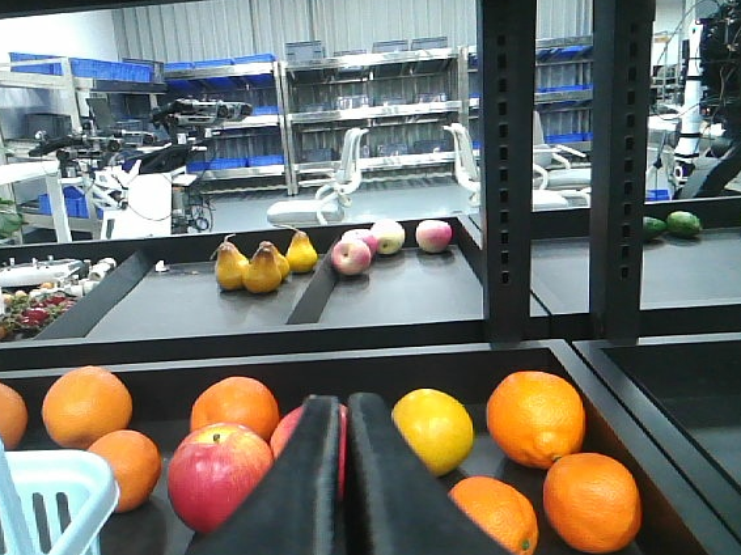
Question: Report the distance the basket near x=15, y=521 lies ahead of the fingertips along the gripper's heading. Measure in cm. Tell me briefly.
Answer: 15.2 cm from the fingertips.

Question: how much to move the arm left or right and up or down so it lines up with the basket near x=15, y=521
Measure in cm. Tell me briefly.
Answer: It needs 15.3 cm to the left and 14.8 cm down.

